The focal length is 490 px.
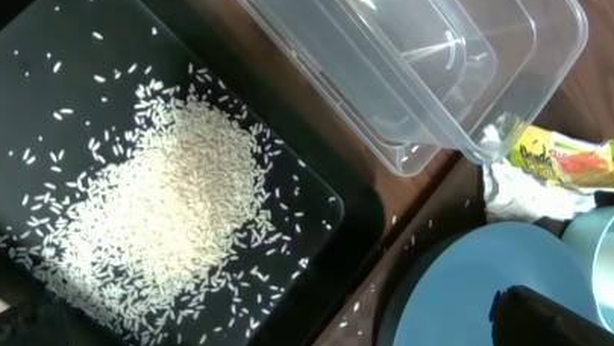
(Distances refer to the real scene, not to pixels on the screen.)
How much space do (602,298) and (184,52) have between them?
0.389m

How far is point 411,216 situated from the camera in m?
0.395

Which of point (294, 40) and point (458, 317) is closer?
point (294, 40)

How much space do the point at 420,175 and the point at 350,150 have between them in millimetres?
67

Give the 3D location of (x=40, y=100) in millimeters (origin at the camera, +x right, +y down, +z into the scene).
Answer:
(-157, -42, 278)

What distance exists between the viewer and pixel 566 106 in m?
0.465

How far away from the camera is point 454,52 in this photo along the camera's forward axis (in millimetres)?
403

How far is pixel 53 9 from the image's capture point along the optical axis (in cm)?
27.8

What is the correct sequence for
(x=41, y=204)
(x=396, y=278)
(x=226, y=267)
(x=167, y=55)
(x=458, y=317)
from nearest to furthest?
(x=41, y=204) < (x=167, y=55) < (x=226, y=267) < (x=396, y=278) < (x=458, y=317)

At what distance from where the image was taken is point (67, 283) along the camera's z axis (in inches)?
11.43

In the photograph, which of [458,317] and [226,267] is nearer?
[226,267]

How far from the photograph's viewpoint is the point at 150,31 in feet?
0.990

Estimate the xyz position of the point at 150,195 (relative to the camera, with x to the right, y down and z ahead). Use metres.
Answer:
(-0.099, 0.014, 0.307)

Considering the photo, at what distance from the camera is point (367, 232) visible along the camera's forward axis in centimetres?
36.4

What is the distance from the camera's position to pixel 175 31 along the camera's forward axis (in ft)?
1.009

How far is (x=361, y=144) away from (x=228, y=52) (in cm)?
12.1

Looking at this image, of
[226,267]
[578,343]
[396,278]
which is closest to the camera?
[578,343]

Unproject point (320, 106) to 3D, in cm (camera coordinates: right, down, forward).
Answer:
(0.9, -4.8, 35.6)

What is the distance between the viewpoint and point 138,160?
30.3 cm

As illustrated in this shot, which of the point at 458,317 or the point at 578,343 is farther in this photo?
the point at 458,317

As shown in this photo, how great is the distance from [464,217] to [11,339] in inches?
14.91

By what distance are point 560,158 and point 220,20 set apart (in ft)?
1.019

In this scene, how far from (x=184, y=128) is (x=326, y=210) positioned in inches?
4.68
